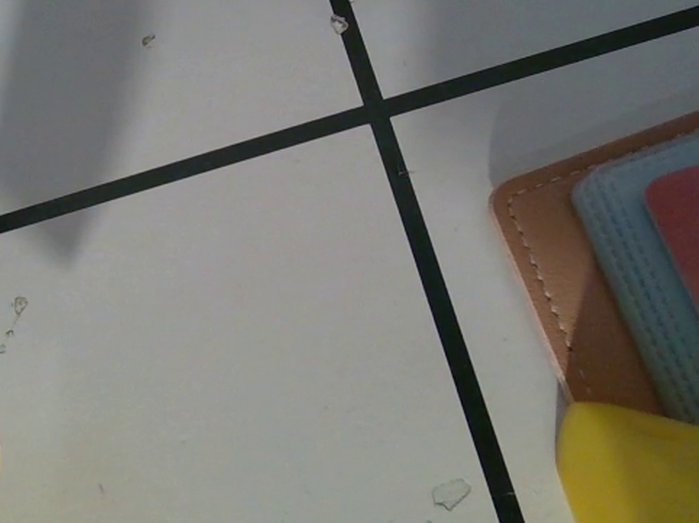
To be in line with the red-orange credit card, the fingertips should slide 0.065 m to the right.
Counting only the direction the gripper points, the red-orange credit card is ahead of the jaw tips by 0.013 m.
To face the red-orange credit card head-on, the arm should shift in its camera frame up.
